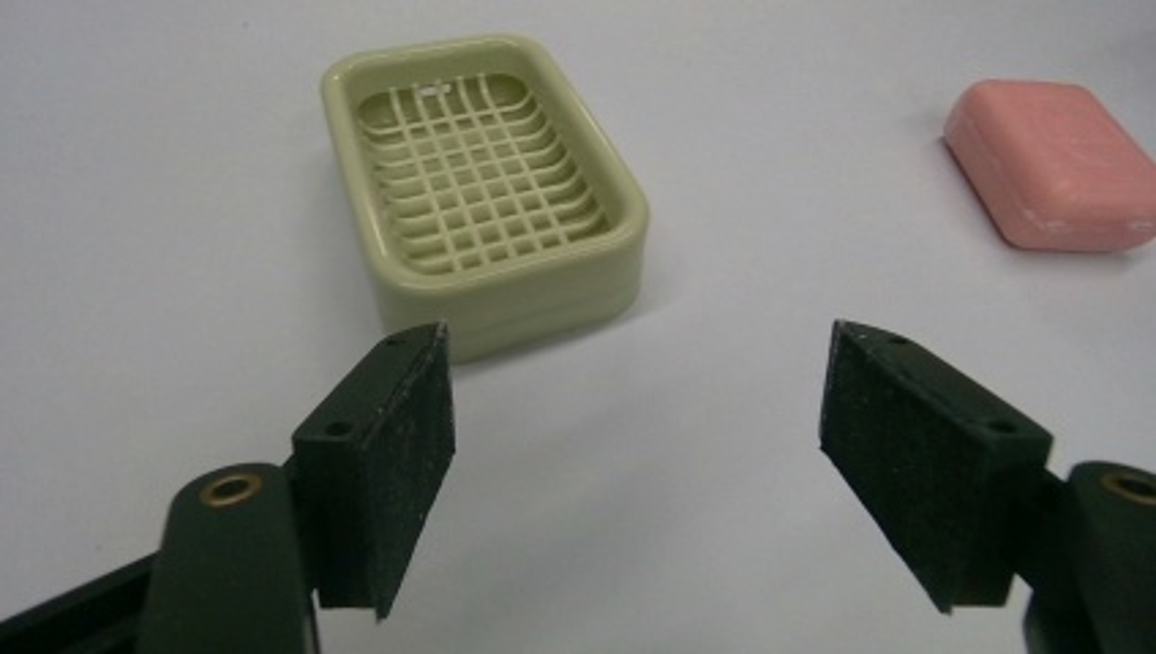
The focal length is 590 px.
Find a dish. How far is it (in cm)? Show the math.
Location: (483, 192)
Edges: (357, 223), (615, 151)
Apparent span = √((615 − 357)² + (223 − 151)²) = 268 px
Physical span ≈ 8.3 cm
Distance = focal length × physical span / apparent span = 590 × 8.3 / 268 = 18.3 cm
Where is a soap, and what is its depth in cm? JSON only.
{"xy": [1053, 164], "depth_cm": 21.4}
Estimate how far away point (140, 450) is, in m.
0.159
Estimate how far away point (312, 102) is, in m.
0.252
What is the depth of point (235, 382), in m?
0.173
